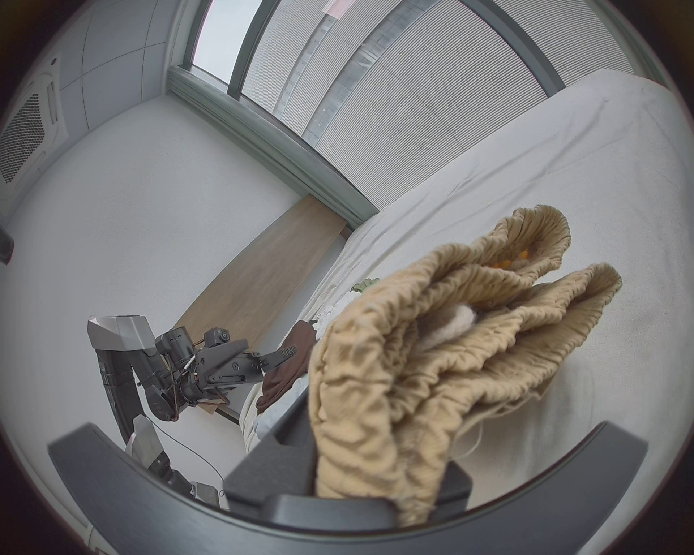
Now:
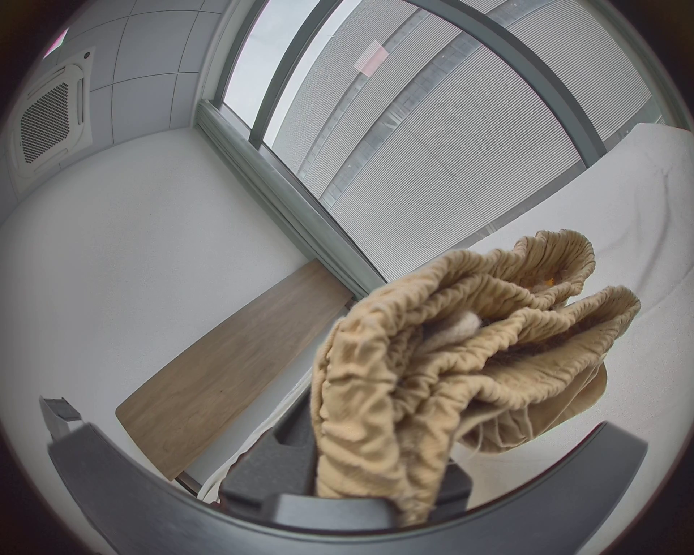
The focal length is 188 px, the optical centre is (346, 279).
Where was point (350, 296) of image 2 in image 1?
[344, 224]
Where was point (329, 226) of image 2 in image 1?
[318, 161]
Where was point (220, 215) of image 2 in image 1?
[213, 167]
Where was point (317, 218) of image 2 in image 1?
[307, 155]
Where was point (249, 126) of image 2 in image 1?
[225, 81]
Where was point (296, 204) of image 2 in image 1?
[286, 145]
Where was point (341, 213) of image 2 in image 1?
[329, 149]
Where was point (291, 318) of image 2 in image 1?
[296, 245]
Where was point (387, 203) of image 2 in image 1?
[370, 134]
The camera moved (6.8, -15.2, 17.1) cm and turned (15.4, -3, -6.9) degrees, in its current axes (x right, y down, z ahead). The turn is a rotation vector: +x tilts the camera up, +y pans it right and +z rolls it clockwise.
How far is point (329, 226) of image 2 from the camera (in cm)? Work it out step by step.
Same point in image 1: (318, 161)
Lens distortion: too large to triangulate
Depth: about 118.6 cm
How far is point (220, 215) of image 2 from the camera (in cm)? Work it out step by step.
Same point in image 1: (213, 167)
Lens distortion: too large to triangulate
Depth: about 111.4 cm
